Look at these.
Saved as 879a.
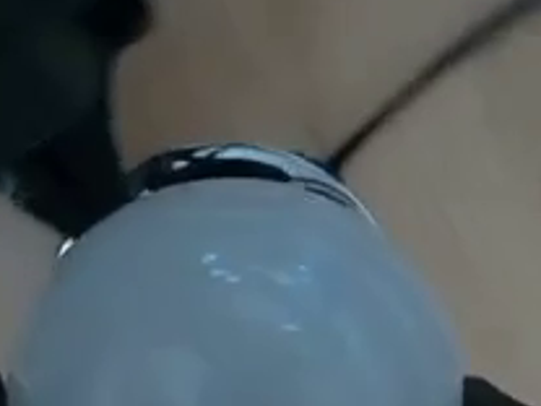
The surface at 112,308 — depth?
The surface at 112,308 is at a depth of 9.8 cm.
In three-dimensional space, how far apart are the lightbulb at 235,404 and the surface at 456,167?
Measured point to point, the lightbulb at 235,404 and the surface at 456,167 are 16.1 cm apart.
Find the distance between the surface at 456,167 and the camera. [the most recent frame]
The surface at 456,167 is at a depth of 24.4 cm.
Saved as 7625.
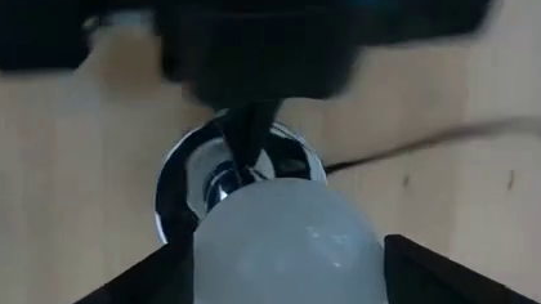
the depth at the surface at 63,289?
Looking through the camera, the surface at 63,289 is about 22.8 cm away.
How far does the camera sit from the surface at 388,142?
From the look of it, the surface at 388,142 is 25.3 cm from the camera.
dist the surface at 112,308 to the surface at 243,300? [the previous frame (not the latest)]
Going straight from the surface at 112,308 to the surface at 243,300 covers 1.5 cm.
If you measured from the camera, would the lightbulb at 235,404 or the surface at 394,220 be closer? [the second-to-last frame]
In the depth comparison of the lightbulb at 235,404 and the surface at 394,220, the closer one is the lightbulb at 235,404.
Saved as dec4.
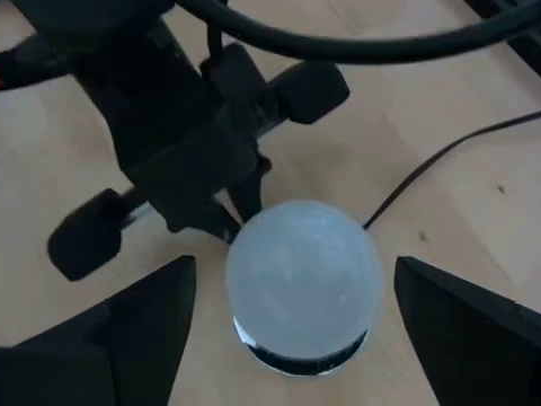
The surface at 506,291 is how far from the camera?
The distance from the camera to the surface at 506,291 is 25.5 cm.
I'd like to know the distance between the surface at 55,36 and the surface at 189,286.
Going straight from the surface at 55,36 to the surface at 189,286 covers 8.6 cm.
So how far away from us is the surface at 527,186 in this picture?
The surface at 527,186 is at a depth of 27.6 cm.
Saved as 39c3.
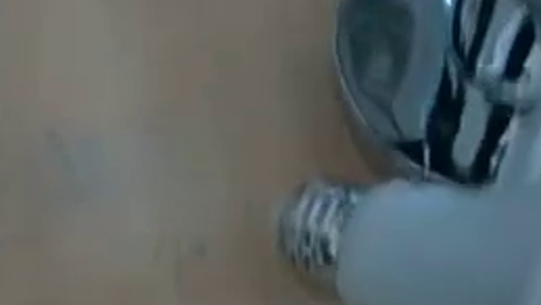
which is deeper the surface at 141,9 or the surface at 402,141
Between the surface at 141,9 and the surface at 402,141, the object deeper in the scene is the surface at 141,9.
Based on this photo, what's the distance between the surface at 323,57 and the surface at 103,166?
A string stretched from the surface at 323,57 to the surface at 103,166 would measure 6.7 cm.
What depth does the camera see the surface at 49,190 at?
The z-distance from the camera to the surface at 49,190 is 18.8 cm.
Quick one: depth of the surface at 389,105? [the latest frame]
From where the picture was taken, the surface at 389,105 is about 16.5 cm away.
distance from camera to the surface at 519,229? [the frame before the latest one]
The distance from the camera to the surface at 519,229 is 26.7 cm.
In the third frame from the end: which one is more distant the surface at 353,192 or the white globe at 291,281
Looking at the surface at 353,192 and the white globe at 291,281, the one further back is the surface at 353,192.
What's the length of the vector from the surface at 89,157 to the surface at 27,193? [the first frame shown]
The surface at 27,193 lies at a distance from the surface at 89,157 of about 1.8 cm.
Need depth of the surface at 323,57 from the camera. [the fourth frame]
Measured from the camera, the surface at 323,57 is 19.7 cm away.
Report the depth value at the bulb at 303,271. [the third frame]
Along the camera's viewing axis, the bulb at 303,271 is 12.9 cm out.
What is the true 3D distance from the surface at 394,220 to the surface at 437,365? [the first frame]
Measured in 3D, the distance from the surface at 394,220 to the surface at 437,365 is 14.0 cm.
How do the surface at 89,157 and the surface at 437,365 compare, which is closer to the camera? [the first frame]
Comparing the surface at 89,157 and the surface at 437,365, the smaller distance from the camera belongs to the surface at 437,365.
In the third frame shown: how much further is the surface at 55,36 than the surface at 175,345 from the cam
From the camera, the surface at 55,36 is more distant than the surface at 175,345 by 2.1 cm.
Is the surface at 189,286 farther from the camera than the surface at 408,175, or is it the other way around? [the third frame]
Of the pair the surface at 189,286 and the surface at 408,175, the one farther out is the surface at 408,175.
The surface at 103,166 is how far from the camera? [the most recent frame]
The surface at 103,166 appears at a camera distance of 18.9 cm.
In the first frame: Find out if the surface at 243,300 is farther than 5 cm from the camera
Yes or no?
Yes
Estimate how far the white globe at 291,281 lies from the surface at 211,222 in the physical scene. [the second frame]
As the crow flies, the surface at 211,222 to the white globe at 291,281 is 2.6 cm.
